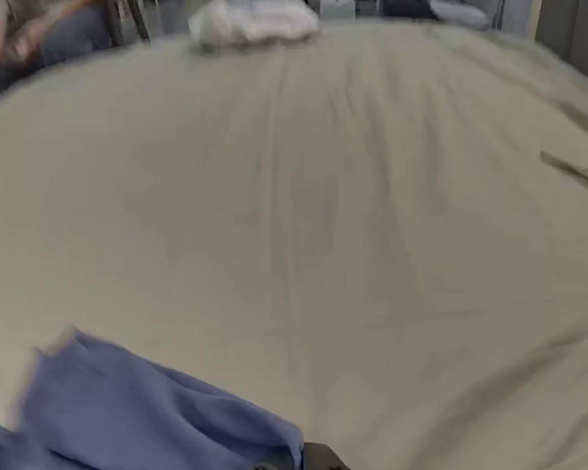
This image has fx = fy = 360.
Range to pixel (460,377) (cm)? 16.5
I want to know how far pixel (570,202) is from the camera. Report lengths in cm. 26.0
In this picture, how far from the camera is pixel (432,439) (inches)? 5.7
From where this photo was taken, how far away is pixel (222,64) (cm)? 52.9
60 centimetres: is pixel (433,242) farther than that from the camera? no
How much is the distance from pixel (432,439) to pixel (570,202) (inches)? 10.0
